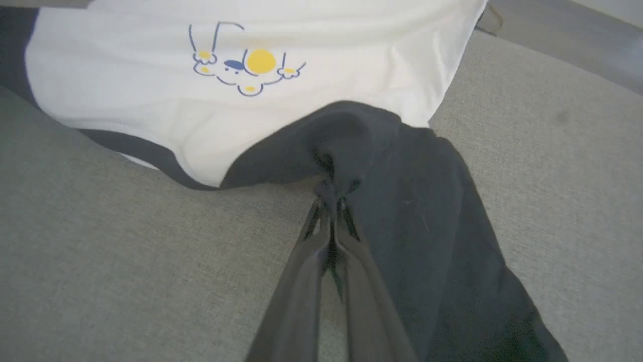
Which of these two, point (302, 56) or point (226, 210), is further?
point (302, 56)

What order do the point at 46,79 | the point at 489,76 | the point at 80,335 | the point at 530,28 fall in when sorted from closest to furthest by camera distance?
1. the point at 80,335
2. the point at 46,79
3. the point at 489,76
4. the point at 530,28

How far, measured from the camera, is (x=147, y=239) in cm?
15.7

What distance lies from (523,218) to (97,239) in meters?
0.291

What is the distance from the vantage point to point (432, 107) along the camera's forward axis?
0.193 meters

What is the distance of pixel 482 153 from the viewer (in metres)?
0.188

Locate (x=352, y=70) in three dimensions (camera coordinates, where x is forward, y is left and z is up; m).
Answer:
(0.200, -0.025, 0.089)

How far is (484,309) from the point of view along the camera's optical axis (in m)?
0.147

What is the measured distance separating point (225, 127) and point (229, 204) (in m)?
0.056

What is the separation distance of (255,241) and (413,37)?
201mm

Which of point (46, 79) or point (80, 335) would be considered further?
point (46, 79)

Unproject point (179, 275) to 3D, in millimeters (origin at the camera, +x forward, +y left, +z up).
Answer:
(152, 88, -59)

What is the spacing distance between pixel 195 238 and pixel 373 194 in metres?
0.119

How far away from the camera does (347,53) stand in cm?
20.4

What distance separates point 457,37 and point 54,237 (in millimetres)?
326

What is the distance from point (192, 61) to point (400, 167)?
18.0 centimetres

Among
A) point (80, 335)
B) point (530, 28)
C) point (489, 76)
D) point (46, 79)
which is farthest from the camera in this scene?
point (530, 28)

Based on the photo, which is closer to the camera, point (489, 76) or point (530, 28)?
point (489, 76)

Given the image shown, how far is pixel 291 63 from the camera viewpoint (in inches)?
7.85

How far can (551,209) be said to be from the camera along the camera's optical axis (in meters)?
0.178

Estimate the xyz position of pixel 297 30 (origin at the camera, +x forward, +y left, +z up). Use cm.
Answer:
(19.6, 1.9, 12.0)

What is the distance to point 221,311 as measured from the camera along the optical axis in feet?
0.483

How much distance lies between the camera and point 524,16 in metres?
0.740
